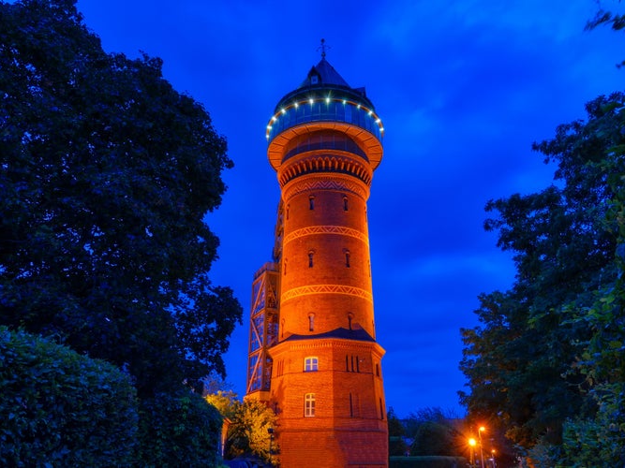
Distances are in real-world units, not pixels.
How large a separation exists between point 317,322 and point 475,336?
10.2 metres

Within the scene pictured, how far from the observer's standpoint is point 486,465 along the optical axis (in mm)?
48147

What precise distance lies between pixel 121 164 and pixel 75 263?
255 cm

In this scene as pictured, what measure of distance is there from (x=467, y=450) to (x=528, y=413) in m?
26.2

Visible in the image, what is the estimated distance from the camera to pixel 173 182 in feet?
42.1

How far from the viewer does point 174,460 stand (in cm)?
1100

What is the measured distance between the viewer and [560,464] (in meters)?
5.90

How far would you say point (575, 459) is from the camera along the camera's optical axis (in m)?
5.08

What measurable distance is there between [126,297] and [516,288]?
43.9 feet

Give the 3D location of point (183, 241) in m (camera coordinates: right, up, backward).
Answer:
(-3.45, -0.19, -12.51)

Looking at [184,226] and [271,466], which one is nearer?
[184,226]

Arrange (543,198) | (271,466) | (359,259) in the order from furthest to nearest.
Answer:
(359,259) > (271,466) > (543,198)

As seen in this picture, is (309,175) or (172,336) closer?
(172,336)

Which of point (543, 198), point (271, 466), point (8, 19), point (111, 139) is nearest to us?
point (8, 19)

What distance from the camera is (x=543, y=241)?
47.9 ft

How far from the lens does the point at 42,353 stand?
20.1 ft

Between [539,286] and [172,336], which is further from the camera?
[539,286]

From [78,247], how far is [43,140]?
2.58 m

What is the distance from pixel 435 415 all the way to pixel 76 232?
79.3 m

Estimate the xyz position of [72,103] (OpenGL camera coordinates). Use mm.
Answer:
(-5871, 3201, -11507)

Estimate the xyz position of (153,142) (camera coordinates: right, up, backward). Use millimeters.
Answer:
(-4418, 2536, -13011)

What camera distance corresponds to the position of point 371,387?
28.2 metres

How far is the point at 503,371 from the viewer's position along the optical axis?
22.5m
